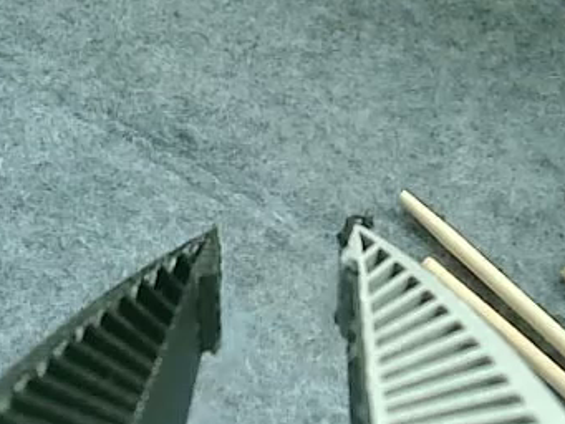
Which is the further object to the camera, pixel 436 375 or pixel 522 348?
pixel 522 348

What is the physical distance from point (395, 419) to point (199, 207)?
0.149m

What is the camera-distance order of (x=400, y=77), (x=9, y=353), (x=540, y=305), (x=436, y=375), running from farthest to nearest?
(x=400, y=77), (x=540, y=305), (x=9, y=353), (x=436, y=375)

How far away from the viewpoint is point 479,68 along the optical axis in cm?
26.2

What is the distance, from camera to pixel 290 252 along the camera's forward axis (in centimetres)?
22.9

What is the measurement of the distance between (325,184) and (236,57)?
5.6 centimetres

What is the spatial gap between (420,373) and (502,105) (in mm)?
181

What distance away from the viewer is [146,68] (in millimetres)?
249

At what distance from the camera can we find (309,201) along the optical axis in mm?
236

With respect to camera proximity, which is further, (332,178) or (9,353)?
(332,178)

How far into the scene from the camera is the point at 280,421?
0.209m

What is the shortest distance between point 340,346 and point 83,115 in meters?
0.109

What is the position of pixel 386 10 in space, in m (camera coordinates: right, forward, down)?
(0.038, 0.269, -0.073)

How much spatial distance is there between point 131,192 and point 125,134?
0.021 meters

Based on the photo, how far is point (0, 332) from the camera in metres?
0.211

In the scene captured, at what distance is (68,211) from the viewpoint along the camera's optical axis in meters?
0.227

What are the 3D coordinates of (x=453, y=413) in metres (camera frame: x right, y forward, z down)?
(0.019, 0.089, 0.023)

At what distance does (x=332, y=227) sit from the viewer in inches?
9.18

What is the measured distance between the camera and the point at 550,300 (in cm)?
23.1

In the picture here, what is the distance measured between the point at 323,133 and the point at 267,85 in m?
0.026

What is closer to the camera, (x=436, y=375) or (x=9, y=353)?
(x=436, y=375)

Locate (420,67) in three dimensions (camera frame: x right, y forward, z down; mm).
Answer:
(48, 260, -51)

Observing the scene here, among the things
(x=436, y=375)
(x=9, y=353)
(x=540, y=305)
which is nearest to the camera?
(x=436, y=375)
